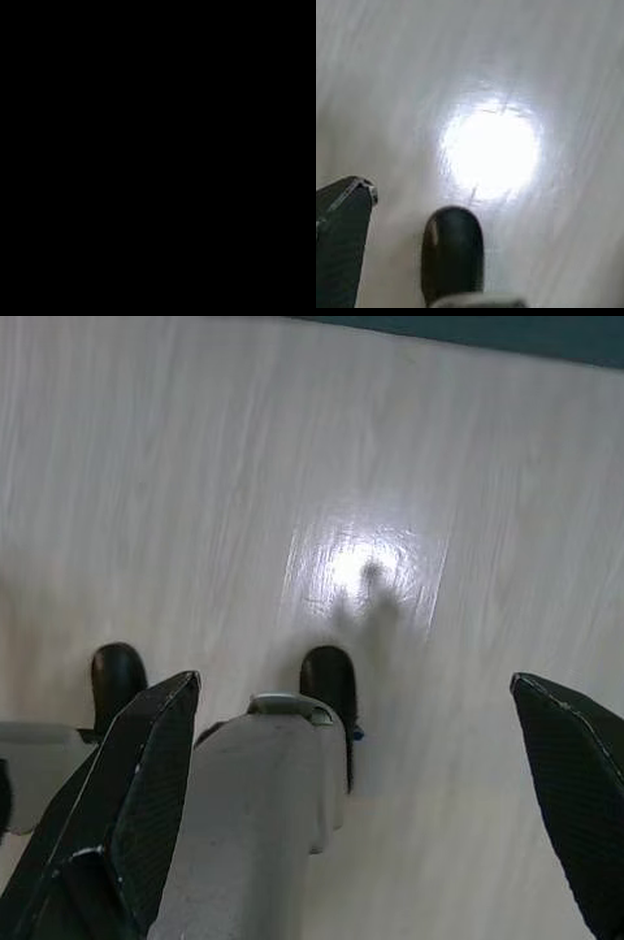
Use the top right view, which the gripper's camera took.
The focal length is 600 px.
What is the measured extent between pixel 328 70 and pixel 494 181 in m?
0.22

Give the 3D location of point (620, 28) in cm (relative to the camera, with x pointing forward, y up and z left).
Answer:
(67.4, 14.5, -17.5)

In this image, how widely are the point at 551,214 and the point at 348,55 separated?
287 mm

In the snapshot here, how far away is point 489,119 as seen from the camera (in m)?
0.67

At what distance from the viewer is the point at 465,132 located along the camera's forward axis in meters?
0.67

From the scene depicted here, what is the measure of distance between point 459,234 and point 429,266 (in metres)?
0.04

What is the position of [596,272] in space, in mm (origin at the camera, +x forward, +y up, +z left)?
(671, -133, -145)

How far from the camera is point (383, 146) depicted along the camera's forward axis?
66.5 centimetres

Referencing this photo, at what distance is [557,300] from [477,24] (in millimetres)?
323

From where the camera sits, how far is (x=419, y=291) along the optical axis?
0.67 metres

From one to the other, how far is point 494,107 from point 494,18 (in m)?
0.10

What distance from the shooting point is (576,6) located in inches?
26.50

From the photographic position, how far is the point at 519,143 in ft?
2.20

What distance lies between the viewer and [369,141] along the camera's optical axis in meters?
0.67

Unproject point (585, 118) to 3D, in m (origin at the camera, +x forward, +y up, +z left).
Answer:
(0.672, 0.042, -0.132)

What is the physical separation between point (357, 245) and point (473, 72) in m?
0.58

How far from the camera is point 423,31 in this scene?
0.67 metres

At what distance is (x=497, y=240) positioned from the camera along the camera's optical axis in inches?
26.27
